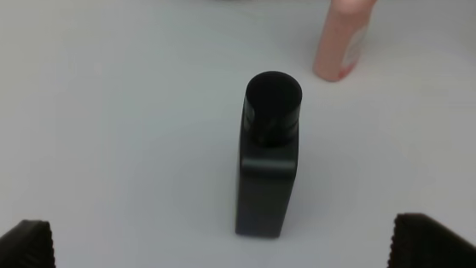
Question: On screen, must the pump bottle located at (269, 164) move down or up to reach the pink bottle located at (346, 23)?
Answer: up

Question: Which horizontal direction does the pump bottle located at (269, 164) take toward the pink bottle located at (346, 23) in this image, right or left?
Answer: right

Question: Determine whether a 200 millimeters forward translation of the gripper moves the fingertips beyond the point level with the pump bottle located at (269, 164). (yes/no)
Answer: yes

